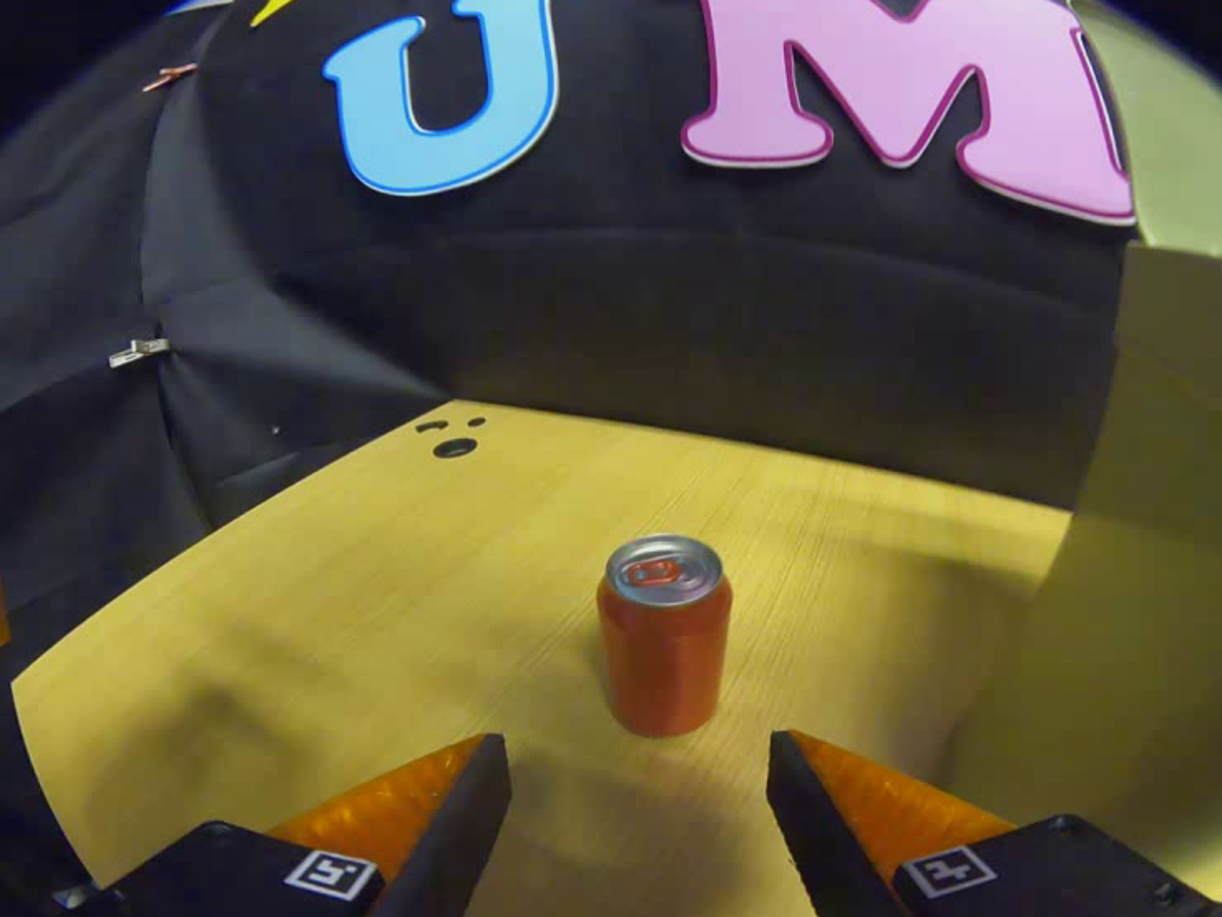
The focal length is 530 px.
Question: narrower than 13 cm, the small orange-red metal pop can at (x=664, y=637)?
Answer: yes

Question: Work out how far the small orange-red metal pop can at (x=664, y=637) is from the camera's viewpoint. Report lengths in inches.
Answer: approximately 9.0 in

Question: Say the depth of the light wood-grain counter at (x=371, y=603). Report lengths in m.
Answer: approximately 0.386 m

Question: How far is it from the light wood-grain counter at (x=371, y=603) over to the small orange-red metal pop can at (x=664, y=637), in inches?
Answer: approximately 10.8 in

